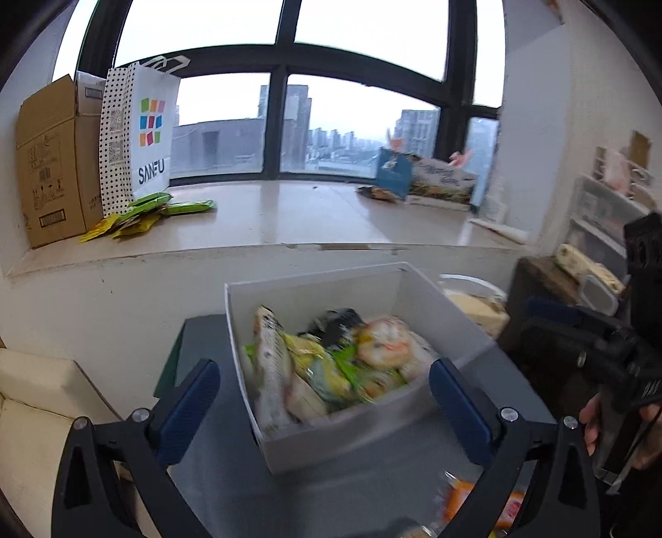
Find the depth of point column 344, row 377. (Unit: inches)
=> 12.2
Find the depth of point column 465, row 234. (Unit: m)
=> 0.590
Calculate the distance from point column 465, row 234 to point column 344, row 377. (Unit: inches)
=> 20.1
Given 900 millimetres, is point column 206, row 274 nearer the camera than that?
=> yes
